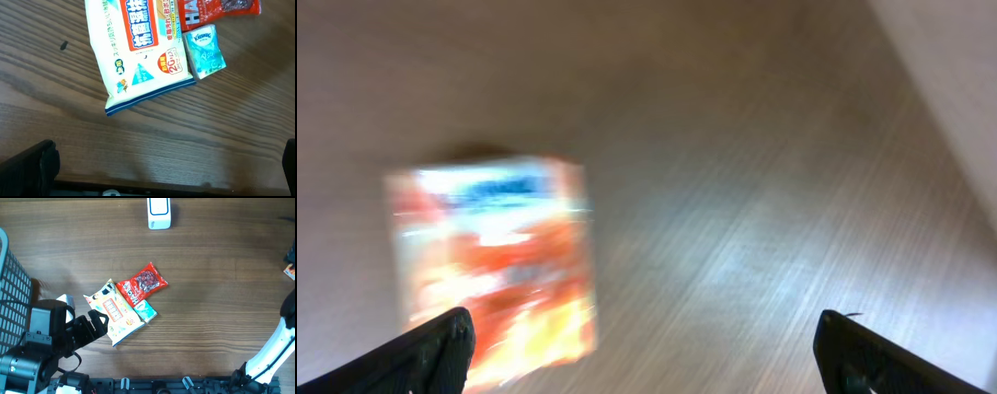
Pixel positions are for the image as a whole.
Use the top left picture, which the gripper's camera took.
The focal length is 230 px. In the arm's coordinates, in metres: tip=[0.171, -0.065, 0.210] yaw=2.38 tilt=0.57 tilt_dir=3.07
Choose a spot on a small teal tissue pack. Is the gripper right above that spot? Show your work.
Small teal tissue pack: at (206, 50)
Going straight down, the gripper lands at: (94, 80)
Error right in the image ≈ 0.158 m
Error up in the image ≈ 0.040 m
Image right, in the arm's axes = (cos(yaw), sin(yaw)) = (cos(2.38), sin(2.38)) = (-0.724, 0.690)
Image up, in the arm's axes = (-sin(yaw), cos(yaw)) = (-0.690, -0.724)
Move = error right × image right + error up × image up = 0.158 × (-0.724, 0.690) + 0.040 × (-0.690, -0.724) = (-0.142, 0.080) m
Target = tip + move = (0.171, -0.065) + (-0.142, 0.080) = (0.029, 0.015) m
Distance to move = √((-0.142)² + 0.080²) = 0.163 m
Lined up (within 0.02 m)? 0.163 ≥ 0.02, so no
